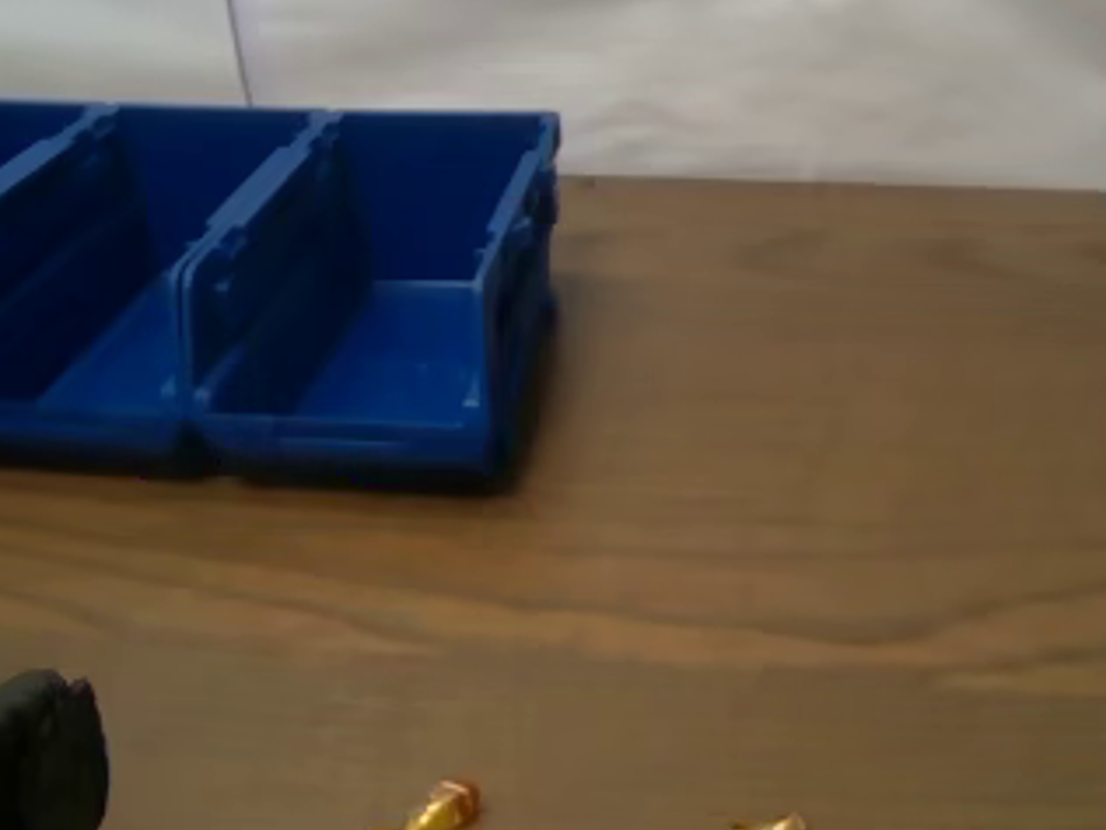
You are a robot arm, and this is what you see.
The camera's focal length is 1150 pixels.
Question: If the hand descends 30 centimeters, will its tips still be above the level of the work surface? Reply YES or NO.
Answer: NO

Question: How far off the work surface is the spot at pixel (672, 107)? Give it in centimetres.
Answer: ~3.8 centimeters

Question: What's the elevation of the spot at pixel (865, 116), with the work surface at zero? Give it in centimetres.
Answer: ~3.7 centimeters

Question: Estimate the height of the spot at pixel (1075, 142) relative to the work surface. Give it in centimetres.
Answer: ~2.8 centimeters

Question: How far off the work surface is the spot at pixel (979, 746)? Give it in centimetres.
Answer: ~0.0 centimeters

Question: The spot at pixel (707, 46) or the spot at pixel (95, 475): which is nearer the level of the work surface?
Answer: the spot at pixel (95, 475)

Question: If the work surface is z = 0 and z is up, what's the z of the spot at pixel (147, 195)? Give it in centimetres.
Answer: ~4.5 centimeters

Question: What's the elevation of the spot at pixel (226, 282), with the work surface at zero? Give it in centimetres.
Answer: ~6.8 centimeters

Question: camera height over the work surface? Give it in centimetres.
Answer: ~24.7 centimeters

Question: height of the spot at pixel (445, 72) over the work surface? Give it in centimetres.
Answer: ~5.3 centimeters

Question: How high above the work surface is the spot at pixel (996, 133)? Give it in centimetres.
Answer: ~3.1 centimeters

